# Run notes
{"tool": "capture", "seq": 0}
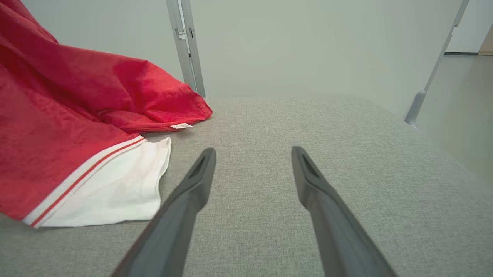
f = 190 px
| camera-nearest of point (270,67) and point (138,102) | point (138,102) |
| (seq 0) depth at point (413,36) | 27 inches |
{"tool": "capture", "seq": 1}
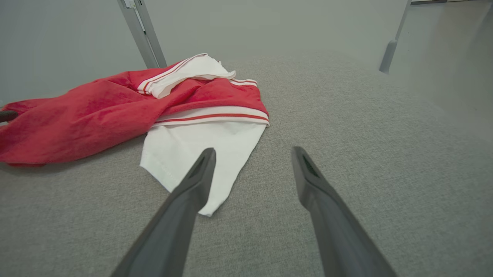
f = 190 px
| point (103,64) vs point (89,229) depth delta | 20 inches |
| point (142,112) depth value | 8 inches |
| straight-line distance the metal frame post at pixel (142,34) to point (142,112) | 23 inches |
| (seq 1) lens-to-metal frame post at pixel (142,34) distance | 25 inches |
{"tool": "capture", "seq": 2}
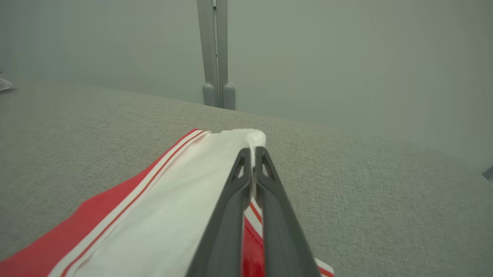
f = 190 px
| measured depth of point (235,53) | 21 inches |
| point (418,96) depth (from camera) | 20 inches |
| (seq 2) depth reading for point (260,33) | 19 inches |
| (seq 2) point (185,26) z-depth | 20 inches |
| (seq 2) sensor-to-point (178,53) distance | 22 inches |
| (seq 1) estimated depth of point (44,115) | 8 inches |
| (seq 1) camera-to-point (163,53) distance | 28 inches |
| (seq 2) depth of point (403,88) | 20 inches |
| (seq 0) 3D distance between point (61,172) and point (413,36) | 42 inches |
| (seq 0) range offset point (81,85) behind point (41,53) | 2 inches |
